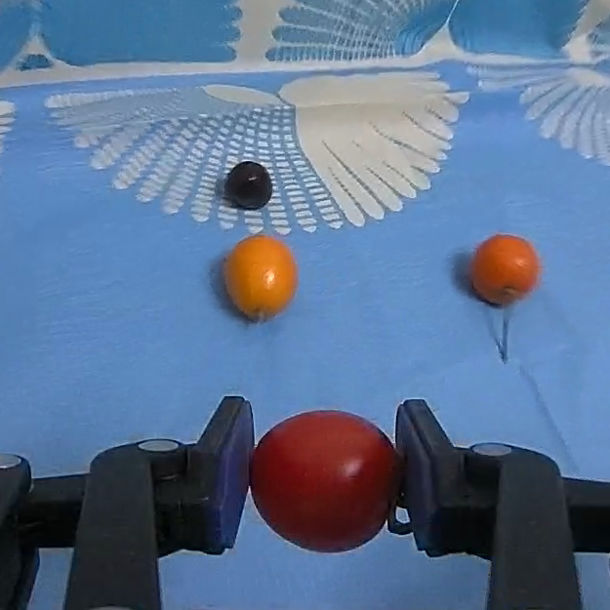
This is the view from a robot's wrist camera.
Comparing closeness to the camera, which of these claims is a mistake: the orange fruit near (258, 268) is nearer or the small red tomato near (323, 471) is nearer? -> The orange fruit is nearer.
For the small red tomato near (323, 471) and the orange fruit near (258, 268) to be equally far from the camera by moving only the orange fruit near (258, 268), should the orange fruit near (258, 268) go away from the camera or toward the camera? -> Toward the camera.
